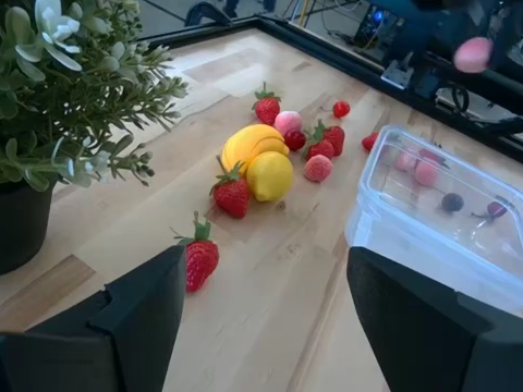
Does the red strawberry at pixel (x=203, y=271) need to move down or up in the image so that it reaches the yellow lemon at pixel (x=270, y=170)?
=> up
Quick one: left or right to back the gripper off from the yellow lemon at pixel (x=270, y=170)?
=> left
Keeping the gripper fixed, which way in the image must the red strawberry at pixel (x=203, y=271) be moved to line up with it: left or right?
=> right
